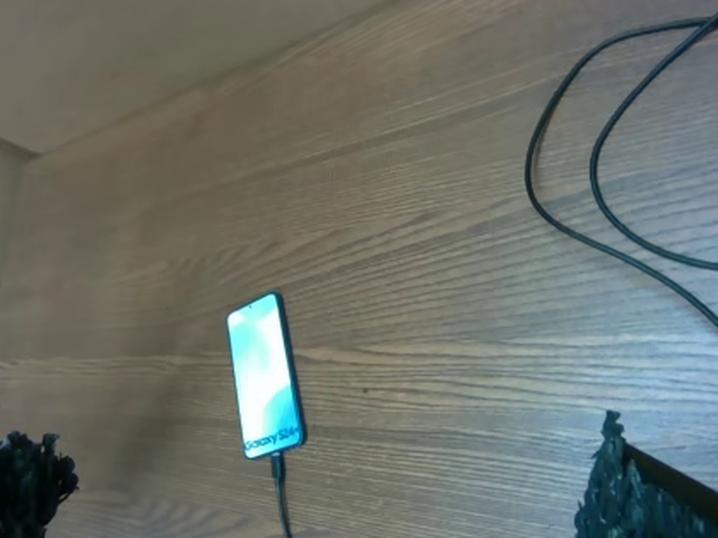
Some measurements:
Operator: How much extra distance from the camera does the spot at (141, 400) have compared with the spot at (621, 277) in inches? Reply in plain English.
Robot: Along the depth axis, the spot at (141, 400) lies beyond the spot at (621, 277) by 9.8 inches.
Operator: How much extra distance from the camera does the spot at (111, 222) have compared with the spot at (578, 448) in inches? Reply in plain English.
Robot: Along the depth axis, the spot at (111, 222) lies beyond the spot at (578, 448) by 15.5 inches.
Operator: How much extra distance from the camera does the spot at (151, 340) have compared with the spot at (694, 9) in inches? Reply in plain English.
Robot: Along the depth axis, the spot at (151, 340) lies beyond the spot at (694, 9) by 9.8 inches.
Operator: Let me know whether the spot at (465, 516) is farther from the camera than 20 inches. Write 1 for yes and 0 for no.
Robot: 0
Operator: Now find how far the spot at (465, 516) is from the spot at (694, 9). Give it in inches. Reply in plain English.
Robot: The estimated distance from the spot at (465, 516) to the spot at (694, 9) is 16.8 inches.
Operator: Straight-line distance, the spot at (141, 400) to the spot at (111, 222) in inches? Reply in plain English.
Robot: In the real scene, the spot at (141, 400) and the spot at (111, 222) are separated by 11.1 inches, point to point.
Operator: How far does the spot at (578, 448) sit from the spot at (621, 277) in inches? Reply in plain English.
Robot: The direct distance between the spot at (621, 277) and the spot at (578, 448) works out to 5.0 inches.
